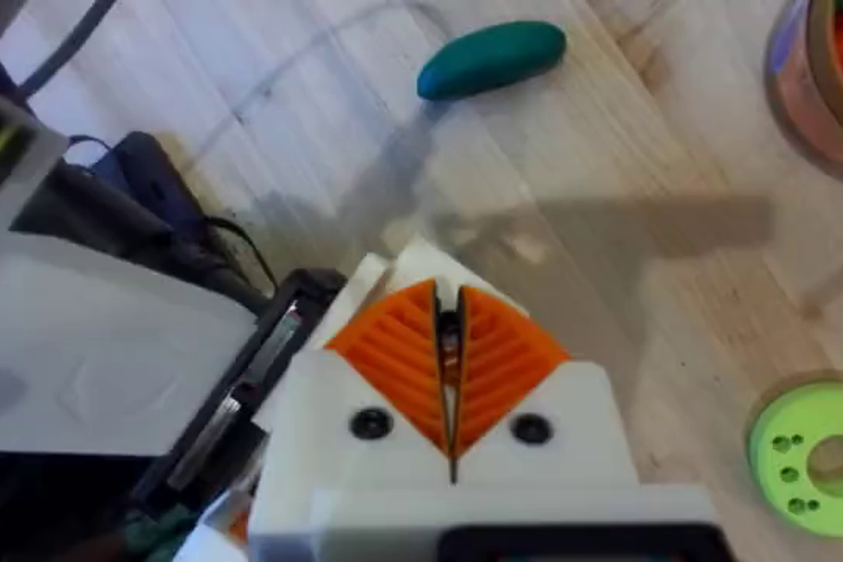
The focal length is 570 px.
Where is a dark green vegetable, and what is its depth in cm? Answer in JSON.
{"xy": [492, 58], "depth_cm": 32.8}
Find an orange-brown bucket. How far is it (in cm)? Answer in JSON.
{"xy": [803, 108], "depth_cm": 28.8}
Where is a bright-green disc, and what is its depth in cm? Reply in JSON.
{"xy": [832, 453], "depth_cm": 34.5}
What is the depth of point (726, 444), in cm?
35.6
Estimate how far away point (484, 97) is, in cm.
36.5
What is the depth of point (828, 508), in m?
0.330
